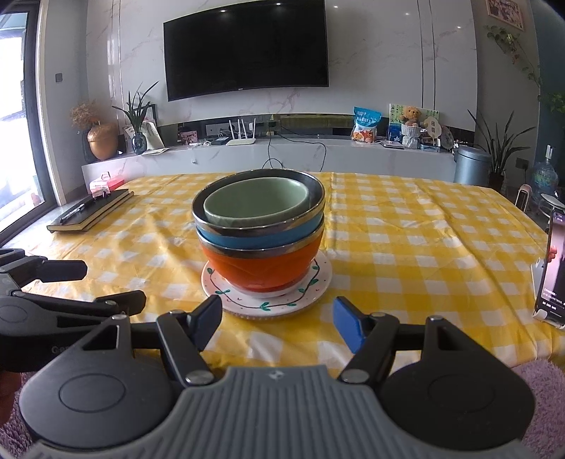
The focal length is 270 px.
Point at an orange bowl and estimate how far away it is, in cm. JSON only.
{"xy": [279, 271], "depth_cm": 22.2}
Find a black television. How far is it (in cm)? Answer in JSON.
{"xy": [263, 43], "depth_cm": 138.6}
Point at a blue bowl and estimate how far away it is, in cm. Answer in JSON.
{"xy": [297, 233], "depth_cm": 20.5}
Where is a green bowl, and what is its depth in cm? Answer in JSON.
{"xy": [260, 201], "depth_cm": 26.6}
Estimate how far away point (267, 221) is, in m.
0.20
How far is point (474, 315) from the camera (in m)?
0.22
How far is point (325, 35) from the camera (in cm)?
129.3
